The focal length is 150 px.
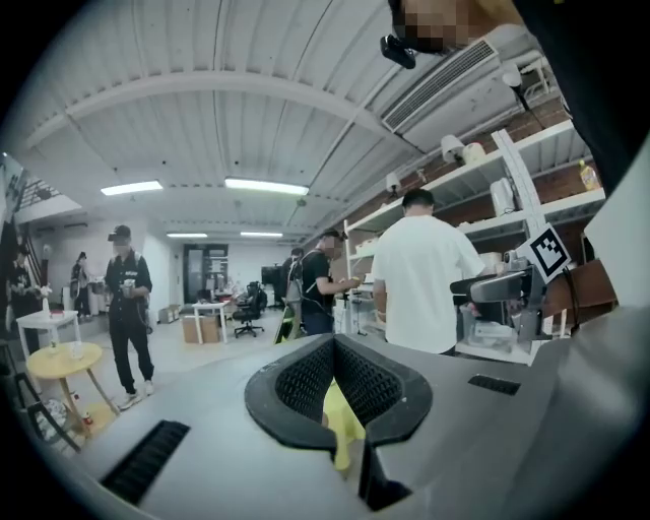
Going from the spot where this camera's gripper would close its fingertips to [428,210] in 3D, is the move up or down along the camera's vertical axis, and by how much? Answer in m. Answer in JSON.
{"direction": "up", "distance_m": 0.324}

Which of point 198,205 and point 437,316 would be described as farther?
point 198,205

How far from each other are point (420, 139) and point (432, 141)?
0.16m

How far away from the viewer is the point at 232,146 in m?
1.59

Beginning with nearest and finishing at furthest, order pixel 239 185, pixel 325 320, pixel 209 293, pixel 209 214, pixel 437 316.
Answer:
pixel 437 316 → pixel 325 320 → pixel 239 185 → pixel 209 293 → pixel 209 214

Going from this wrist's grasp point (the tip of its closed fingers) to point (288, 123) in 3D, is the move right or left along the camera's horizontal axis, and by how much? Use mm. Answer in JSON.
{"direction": "left", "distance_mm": 482}

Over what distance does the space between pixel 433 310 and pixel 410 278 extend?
0.18 metres

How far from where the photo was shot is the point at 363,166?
7.634 feet

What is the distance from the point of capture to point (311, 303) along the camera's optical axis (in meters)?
1.36

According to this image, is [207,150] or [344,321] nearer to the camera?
[207,150]

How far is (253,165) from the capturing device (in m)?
2.02

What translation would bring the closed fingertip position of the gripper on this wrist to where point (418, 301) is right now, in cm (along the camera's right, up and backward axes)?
(40.2, -14.3, -52.6)

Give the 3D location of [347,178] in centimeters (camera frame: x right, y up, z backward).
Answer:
(33.9, 150.3, -267.4)

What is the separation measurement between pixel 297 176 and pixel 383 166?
1494 mm

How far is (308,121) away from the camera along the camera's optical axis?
142.5cm

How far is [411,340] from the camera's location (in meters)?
0.64

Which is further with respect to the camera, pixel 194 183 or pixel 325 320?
pixel 194 183

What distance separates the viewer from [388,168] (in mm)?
2350

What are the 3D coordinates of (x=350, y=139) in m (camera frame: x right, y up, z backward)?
(0.285, 1.606, -1.762)

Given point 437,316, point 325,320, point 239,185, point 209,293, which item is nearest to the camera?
point 437,316

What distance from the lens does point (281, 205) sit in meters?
3.57

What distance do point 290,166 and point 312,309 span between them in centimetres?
215.6

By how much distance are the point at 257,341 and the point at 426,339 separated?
2.97 metres

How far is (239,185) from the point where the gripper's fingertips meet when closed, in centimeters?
245.7

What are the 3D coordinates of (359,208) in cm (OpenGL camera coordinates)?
(62.9, 107.0, -318.1)

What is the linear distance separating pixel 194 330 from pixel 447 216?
4410mm

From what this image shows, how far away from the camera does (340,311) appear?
8.929 ft
